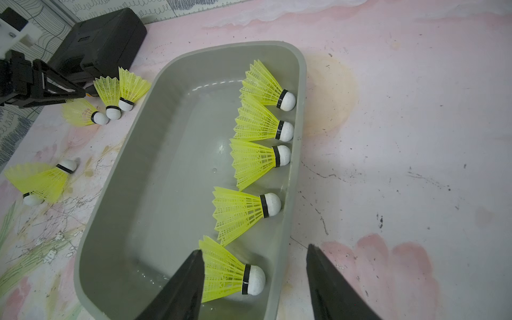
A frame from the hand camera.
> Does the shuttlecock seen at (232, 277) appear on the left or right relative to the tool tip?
Left
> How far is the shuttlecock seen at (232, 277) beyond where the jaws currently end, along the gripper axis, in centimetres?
5.1 centimetres
